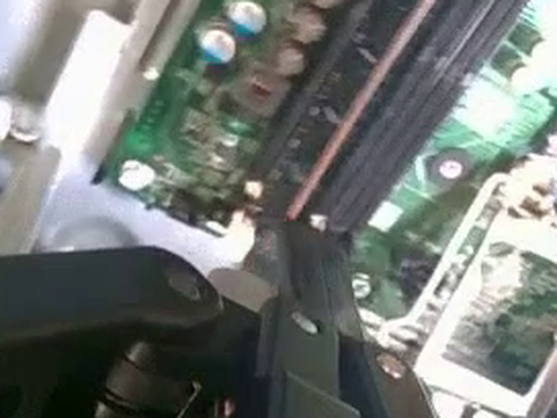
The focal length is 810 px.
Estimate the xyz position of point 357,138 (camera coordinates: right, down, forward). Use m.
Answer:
(0.020, -0.018, 0.212)

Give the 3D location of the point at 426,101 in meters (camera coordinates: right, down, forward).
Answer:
(0.037, -0.027, 0.207)

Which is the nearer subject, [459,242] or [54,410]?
[54,410]

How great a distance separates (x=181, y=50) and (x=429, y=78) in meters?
0.061

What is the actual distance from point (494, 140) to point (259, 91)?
6.6 cm

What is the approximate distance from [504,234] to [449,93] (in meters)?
0.045

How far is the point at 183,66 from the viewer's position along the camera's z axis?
205 mm

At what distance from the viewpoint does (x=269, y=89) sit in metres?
0.202

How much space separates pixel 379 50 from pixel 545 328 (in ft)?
0.393

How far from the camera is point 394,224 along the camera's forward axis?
9.07 inches

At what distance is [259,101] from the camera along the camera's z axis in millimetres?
204

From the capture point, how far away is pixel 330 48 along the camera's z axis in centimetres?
19.8

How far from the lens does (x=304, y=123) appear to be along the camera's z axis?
207mm

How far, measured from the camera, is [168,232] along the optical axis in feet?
0.780

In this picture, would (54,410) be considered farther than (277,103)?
No

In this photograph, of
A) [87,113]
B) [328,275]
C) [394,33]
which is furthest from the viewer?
[87,113]

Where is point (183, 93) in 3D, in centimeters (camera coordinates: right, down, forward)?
(-2.4, -2.9, 20.8)

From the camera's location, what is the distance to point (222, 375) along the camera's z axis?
109mm

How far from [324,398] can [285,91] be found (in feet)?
0.387

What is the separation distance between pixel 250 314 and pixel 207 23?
0.326ft

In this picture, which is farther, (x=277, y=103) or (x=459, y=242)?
(x=459, y=242)

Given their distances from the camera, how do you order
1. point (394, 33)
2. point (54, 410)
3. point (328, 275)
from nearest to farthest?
point (54, 410) → point (328, 275) → point (394, 33)

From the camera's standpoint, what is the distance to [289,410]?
0.089 metres
